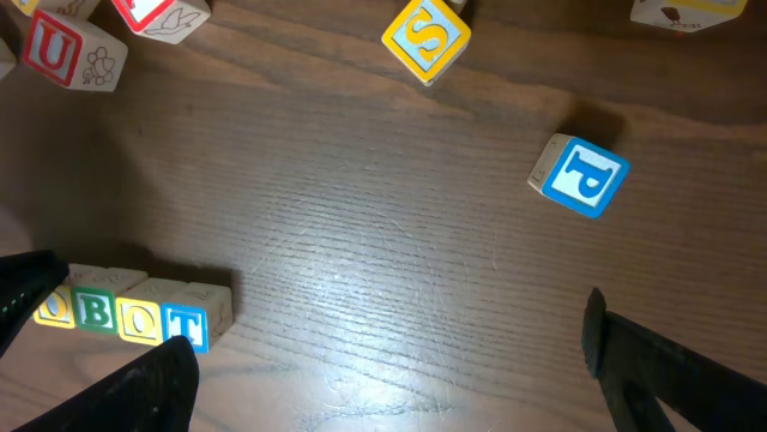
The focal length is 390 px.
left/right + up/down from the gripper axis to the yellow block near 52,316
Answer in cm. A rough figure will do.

The gripper should go 21 centimeters left and 9 centimeters down.

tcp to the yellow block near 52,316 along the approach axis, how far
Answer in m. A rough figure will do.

0.12 meters more.

